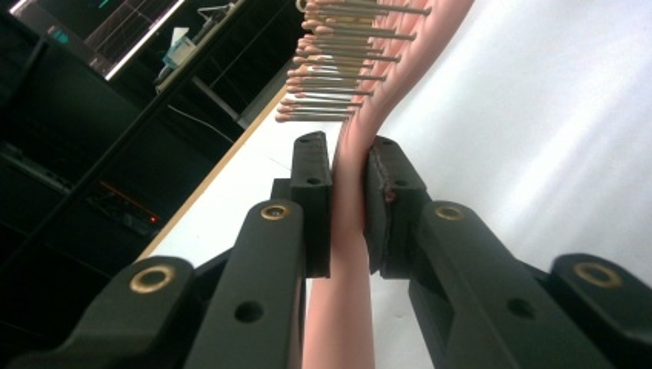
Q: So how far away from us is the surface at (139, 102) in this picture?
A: Roughly 57.3 in.
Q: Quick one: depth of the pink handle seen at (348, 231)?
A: Roughly 3.9 in.
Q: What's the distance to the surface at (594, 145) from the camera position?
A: Roughly 5.4 in.
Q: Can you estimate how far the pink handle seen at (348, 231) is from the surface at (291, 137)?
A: Roughly 10.0 in.
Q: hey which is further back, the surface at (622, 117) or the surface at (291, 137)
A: The surface at (291, 137).
